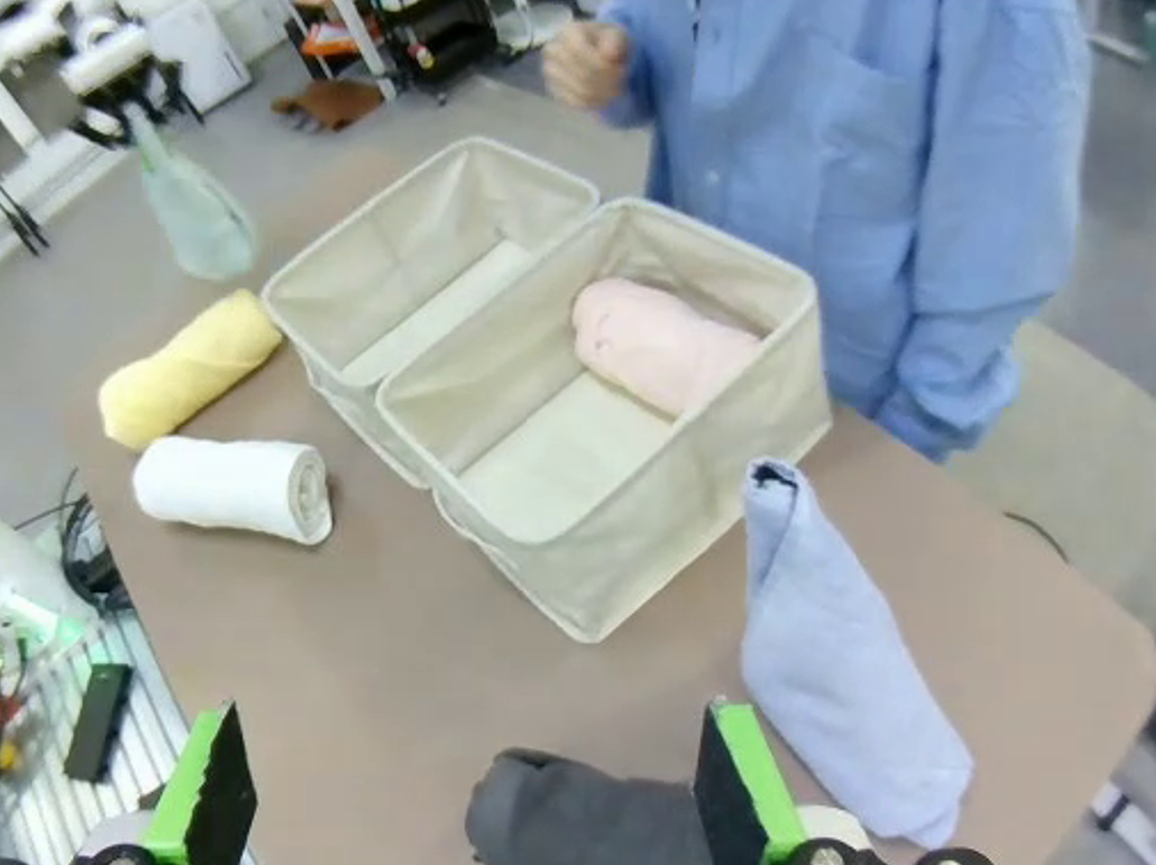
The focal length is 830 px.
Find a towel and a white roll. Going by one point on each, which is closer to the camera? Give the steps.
Towel: pixel (639, 332), depth ≈ 64.4 cm
White roll: pixel (220, 486), depth ≈ 74.7 cm
Depths: 64.4 < 74.7
Answer: towel
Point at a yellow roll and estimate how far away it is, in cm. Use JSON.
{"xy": [161, 390], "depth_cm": 89.1}
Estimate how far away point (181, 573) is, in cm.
80.3
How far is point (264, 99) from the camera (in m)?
3.619
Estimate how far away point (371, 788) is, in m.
0.606
